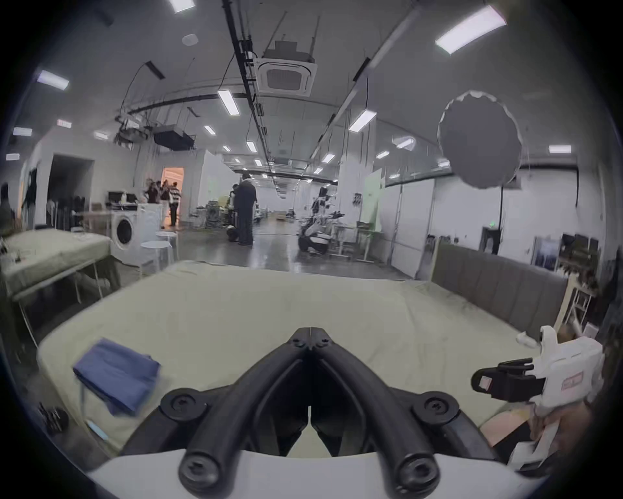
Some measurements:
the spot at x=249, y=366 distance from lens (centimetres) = 38
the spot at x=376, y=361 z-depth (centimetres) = 47
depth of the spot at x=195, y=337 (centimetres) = 44
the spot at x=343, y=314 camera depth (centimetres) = 78
